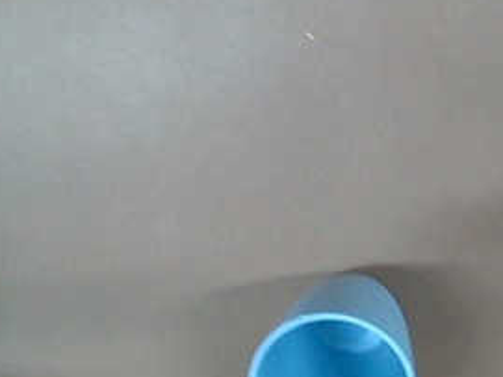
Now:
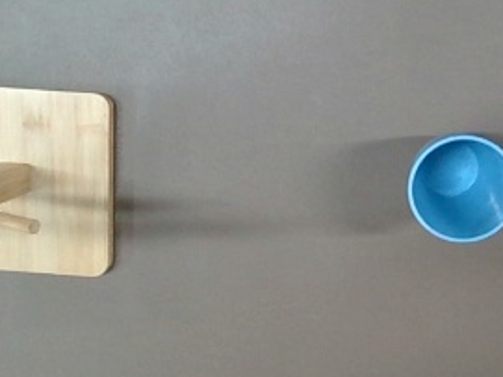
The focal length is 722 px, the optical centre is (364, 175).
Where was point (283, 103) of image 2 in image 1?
[118, 240]
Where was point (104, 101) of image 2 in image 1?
out of view
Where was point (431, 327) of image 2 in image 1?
out of view
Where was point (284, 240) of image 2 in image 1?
out of view
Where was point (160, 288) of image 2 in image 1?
out of view
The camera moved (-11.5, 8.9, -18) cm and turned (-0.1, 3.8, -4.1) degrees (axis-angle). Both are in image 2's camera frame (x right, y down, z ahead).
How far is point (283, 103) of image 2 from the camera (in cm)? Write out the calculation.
Same point in image 1: (118, 240)
Lens distortion: small
Corrected for the turn = (118, 240) rotated by (0.1, -3.8, 4.1) degrees = (59, 220)
Disparity in x = 59 - 283 = -224 px
Pixels from centre = 59 - 364 = -305 px
Depth = (focal length * move right - pixels from centre * move ahead) / disparity = (722 * (-11.5) - (-305) * (-18)) / (-224) = (-8303 - 5490) / (-224) = -13793 / (-224) = 61.6 cm
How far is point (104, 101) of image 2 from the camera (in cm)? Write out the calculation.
Same point in image 1: out of view, so can't triangulate
Depth ≈ 60.5 cm
